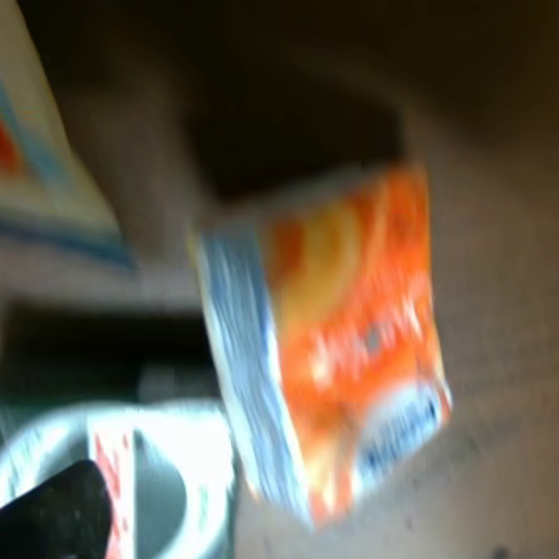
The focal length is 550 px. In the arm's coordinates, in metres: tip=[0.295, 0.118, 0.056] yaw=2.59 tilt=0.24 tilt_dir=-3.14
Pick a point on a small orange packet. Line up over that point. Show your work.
Small orange packet: at (327, 335)
Spot straight below the gripper: (331, 416)
Error right in the picture ≈ 0.000 m
Error up in the picture ≈ 0.020 m
Picture right, in the arm's axes = (cos(yaw), sin(yaw)) = (cos(2.59), sin(2.59)) = (-0.852, 0.524)
Picture up, in the arm's axes = (-sin(yaw), cos(yaw)) = (-0.524, -0.852)
Move = error right × picture right + error up × picture up = 0.000 × (-0.852, 0.524) + 0.020 × (-0.524, -0.852) = (-0.010, -0.017) m
Goal = tip + move = (0.295, 0.118) + (-0.010, -0.017) = (0.285, 0.101) m
Length of the move = √((-0.010)² + (-0.017)²) = 0.01972 m
Lined up before the move (within 0.02 m)? 0.01972 < 0.02, so yes
